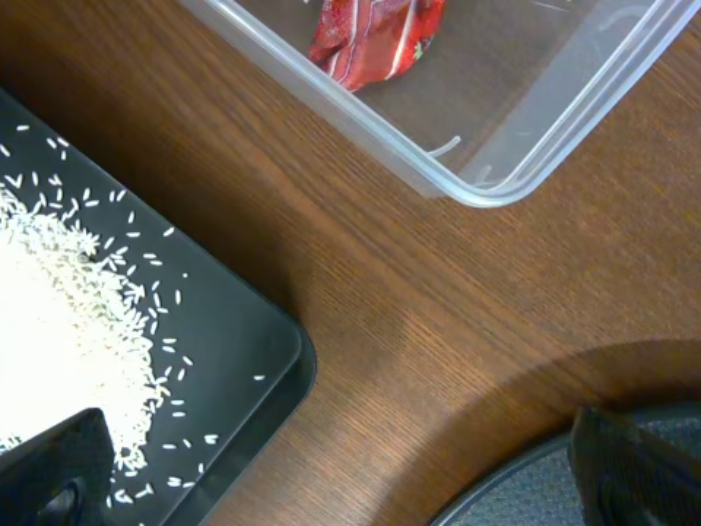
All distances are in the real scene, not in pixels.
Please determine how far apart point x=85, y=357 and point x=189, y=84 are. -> Around 5.9 inches
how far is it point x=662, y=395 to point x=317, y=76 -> Around 9.7 inches
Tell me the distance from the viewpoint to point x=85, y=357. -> Around 9.4 inches
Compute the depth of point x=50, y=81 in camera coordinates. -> Around 9.5 inches
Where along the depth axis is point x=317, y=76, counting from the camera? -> Around 5.9 inches
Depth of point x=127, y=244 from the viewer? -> Around 9.4 inches
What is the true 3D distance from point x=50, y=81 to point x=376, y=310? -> Around 8.1 inches
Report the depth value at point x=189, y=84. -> Around 9.5 inches
